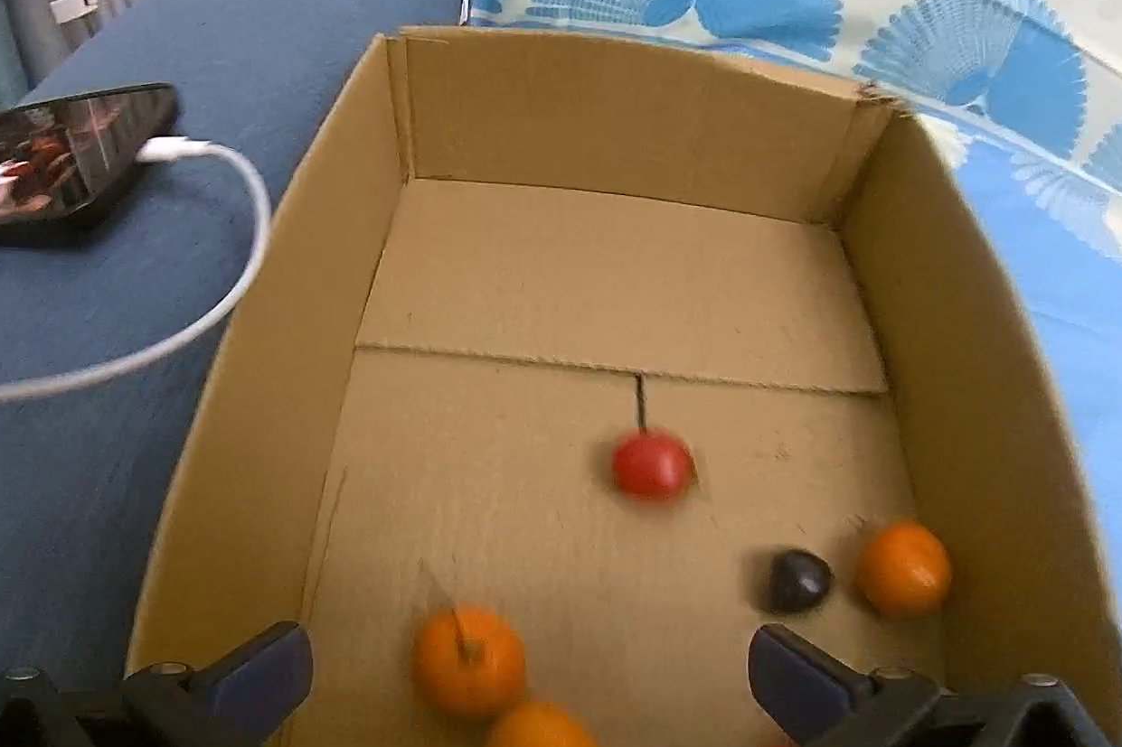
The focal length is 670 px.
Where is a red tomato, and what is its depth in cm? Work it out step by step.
Position in the image: (650, 469)
Edges: (608, 463), (695, 468)
Span in the image = sqrt((695 - 608)**2 + (468 - 463)**2) = 87 px
Real span ~ 3.7 cm
Distance from the camera = focal length * real span / span in the image = 670 * 3.7 / 87 = 28.5 cm
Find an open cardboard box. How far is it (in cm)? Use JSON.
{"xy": [625, 106], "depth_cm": 32.3}
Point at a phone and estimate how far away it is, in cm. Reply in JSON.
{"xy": [14, 171], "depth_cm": 16.9}
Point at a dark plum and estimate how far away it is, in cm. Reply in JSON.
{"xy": [796, 580], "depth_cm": 24.4}
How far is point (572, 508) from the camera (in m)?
0.283
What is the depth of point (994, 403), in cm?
22.9
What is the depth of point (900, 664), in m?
0.247
